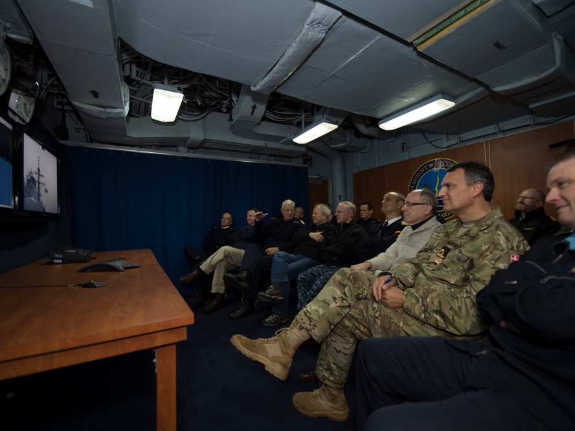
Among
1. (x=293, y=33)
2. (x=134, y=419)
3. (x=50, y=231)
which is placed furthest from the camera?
(x=50, y=231)

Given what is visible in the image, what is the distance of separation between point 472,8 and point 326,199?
4.27 meters

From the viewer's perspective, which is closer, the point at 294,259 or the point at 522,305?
the point at 522,305

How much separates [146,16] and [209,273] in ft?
8.73

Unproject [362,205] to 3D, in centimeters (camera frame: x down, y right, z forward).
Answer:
(-16, 118, 405)

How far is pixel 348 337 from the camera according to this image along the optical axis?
4.58 ft

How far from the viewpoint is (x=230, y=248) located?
133 inches

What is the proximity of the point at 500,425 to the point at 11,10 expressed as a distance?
3095 mm

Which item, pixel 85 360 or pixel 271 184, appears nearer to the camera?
pixel 85 360

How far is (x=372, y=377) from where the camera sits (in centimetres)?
105

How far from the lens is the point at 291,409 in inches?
56.4

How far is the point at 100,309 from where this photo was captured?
34.0 inches

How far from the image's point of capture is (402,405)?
797 mm

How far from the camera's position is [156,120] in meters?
3.75

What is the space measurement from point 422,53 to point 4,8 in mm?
2879

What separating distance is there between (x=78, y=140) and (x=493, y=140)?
18.7ft

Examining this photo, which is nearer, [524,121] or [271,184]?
[524,121]

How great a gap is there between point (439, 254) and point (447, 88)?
2077mm

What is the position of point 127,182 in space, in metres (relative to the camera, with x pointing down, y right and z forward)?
(-0.50, -2.38, 3.85)

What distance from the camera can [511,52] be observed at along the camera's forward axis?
1986 millimetres

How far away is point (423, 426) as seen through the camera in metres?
0.71

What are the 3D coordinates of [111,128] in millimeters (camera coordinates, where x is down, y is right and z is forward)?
(-1102, -2229, 3262)

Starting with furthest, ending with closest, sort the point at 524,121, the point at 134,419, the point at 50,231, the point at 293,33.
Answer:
1. the point at 524,121
2. the point at 50,231
3. the point at 293,33
4. the point at 134,419
